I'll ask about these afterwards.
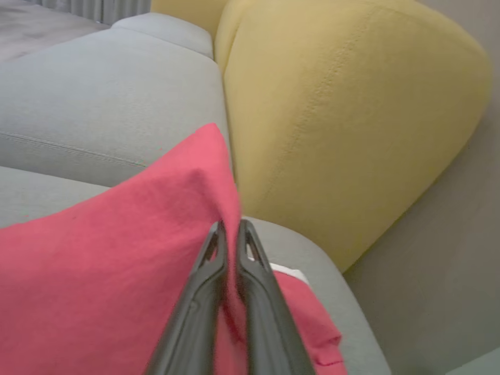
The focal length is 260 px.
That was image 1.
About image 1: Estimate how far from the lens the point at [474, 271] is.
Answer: about 40.3 cm
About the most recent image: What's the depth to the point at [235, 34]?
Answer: about 134.1 cm
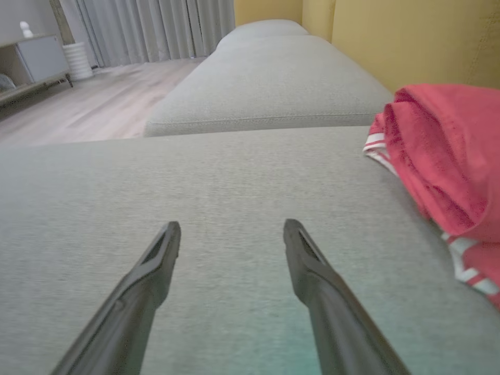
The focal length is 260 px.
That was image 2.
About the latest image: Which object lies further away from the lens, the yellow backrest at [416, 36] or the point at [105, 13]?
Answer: the point at [105, 13]
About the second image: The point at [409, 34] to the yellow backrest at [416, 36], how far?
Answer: about 2.9 cm
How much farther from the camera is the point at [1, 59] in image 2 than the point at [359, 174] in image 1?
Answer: 156.3 cm
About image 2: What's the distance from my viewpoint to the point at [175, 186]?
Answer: about 23.2 cm
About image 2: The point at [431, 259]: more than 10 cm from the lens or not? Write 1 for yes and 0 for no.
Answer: 1
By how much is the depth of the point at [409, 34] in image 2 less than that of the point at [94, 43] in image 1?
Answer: 20.6 cm
